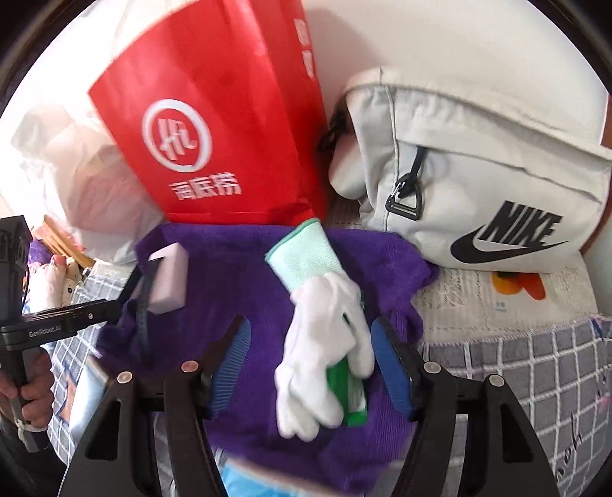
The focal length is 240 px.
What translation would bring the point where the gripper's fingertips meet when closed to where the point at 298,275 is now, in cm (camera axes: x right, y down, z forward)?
(-1.2, -2.4, 7.7)

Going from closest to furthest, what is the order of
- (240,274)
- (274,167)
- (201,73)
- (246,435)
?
(201,73) < (246,435) < (274,167) < (240,274)

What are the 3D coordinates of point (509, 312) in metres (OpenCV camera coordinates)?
(0.200, 0.052, 0.171)

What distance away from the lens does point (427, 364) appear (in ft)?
0.24

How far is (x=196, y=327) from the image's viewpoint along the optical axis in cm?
22.4

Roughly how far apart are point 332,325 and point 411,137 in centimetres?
15.0

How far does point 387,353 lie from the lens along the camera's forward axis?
0.09 meters

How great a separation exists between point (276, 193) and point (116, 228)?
254mm

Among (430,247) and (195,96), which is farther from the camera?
(430,247)

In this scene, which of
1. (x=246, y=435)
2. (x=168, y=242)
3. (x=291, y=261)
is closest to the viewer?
(x=246, y=435)

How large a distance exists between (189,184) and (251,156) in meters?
0.09

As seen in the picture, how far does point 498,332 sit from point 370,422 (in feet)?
0.48

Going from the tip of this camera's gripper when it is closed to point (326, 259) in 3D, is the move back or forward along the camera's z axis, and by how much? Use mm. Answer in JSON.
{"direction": "forward", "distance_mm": 74}

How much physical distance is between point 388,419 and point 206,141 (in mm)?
260

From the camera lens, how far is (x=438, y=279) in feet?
0.70

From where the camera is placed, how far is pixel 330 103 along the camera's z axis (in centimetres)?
22.9

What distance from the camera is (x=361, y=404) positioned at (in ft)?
0.50

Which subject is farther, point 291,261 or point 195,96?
point 291,261

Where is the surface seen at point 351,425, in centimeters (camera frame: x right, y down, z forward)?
(3.0, 12.4, 14.3)

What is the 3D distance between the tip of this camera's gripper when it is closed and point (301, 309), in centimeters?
4.9

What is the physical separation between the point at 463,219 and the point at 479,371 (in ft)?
0.43

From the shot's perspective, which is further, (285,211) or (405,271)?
(285,211)

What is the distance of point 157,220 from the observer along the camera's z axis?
1.001 feet

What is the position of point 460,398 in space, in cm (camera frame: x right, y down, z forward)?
(5.3, 4.9, 6.0)

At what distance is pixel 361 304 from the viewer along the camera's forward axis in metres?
0.19

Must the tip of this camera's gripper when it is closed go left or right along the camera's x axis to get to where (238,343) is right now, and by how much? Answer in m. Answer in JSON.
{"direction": "left", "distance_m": 0.033}

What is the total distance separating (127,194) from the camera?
0.835 ft
